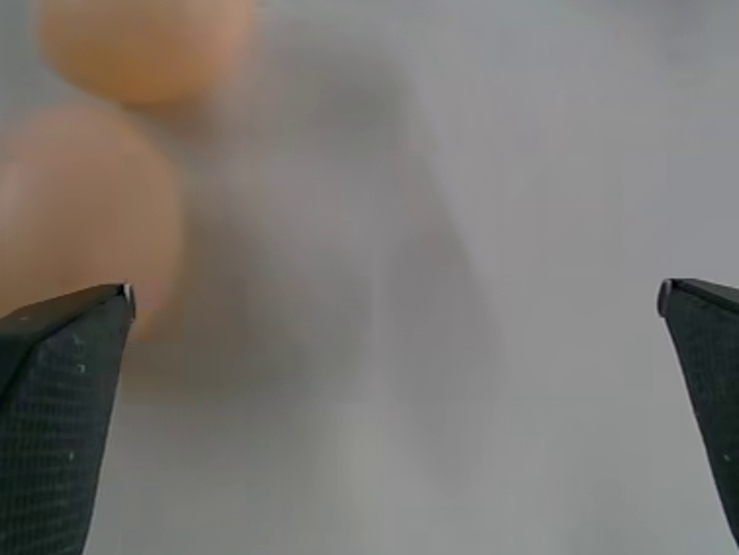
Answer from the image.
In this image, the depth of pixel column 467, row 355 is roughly 16.5 centimetres.
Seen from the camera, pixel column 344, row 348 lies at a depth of 16.7 centimetres.
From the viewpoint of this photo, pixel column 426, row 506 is 15.1 centimetres away.
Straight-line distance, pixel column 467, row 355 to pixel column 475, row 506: 3.1 centimetres.
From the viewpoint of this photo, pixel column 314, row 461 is 15.5 centimetres away.
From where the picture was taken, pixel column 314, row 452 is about 15.6 centimetres away.
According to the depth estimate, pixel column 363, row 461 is 15.6 centimetres from the camera.
